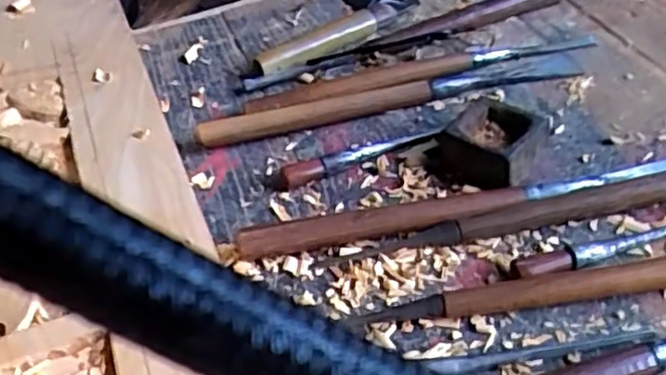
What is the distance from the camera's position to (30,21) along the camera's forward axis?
1.634 feet

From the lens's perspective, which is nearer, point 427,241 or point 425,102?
point 427,241

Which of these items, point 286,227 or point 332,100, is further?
point 332,100

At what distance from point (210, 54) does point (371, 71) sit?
15.1cm

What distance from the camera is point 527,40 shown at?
0.495 m

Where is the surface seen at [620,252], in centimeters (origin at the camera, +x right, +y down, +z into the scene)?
(14.3, 3.2, 34.3)

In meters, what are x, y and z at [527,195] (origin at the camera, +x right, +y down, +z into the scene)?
(0.105, 0.004, 0.372)

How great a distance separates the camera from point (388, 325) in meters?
0.335

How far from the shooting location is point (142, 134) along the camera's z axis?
1.238 ft

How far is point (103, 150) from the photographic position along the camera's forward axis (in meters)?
0.374

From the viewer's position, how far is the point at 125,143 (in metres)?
0.376

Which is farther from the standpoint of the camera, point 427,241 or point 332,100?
point 332,100

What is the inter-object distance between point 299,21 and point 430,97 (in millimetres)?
160

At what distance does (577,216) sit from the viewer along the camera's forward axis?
36.3 cm

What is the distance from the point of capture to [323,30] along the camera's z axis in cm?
53.1

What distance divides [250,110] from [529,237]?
0.200m

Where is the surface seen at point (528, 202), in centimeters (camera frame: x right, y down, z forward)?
(10.4, 0.8, 36.8)

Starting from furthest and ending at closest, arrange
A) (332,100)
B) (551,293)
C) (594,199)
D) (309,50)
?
(309,50) → (332,100) → (594,199) → (551,293)

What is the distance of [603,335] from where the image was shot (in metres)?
0.316

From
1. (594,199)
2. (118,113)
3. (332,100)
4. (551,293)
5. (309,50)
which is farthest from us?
(309,50)

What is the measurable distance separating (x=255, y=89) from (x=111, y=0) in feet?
0.424

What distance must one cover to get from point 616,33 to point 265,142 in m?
0.255

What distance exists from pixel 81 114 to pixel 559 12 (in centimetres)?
34.2
